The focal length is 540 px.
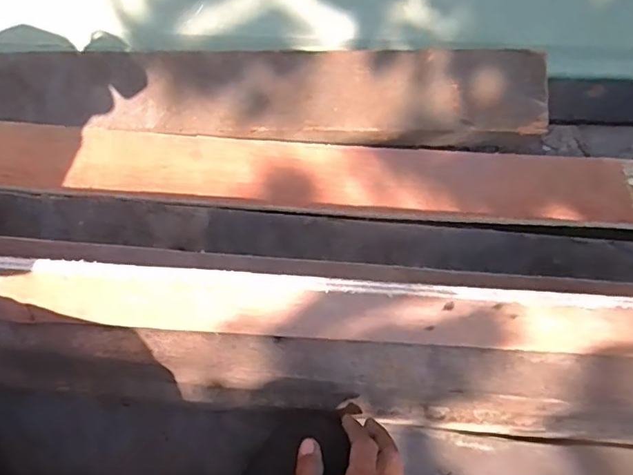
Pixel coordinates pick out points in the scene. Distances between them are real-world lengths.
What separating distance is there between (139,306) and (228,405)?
148mm

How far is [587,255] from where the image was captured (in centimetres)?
70.6

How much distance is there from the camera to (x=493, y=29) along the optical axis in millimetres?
864

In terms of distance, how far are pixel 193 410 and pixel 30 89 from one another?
0.534 meters

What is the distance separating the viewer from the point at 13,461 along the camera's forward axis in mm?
554

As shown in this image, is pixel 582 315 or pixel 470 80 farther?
pixel 470 80

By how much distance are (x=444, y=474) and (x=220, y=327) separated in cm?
29.7

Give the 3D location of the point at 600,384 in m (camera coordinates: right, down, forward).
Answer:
(0.275, 0.143, 0.545)

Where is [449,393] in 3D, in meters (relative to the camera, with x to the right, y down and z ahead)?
(0.129, 0.152, 0.538)

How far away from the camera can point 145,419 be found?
22.75 inches

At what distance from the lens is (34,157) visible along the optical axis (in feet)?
2.347

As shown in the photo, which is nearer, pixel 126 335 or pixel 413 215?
pixel 126 335

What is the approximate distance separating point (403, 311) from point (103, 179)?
456 mm

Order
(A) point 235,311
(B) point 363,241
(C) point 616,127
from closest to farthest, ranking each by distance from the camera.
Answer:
1. (A) point 235,311
2. (B) point 363,241
3. (C) point 616,127

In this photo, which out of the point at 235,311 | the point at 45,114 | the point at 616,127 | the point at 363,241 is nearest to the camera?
the point at 235,311

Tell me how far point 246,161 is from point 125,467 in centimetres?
41.7

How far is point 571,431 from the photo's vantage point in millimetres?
585

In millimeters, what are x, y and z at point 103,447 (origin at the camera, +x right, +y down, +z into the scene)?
(-234, 230, 581)

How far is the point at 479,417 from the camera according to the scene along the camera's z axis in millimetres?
573

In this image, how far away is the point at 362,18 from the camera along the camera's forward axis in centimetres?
85.3

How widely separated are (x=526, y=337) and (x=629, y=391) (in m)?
0.111

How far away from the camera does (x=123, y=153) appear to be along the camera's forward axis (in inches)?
29.28
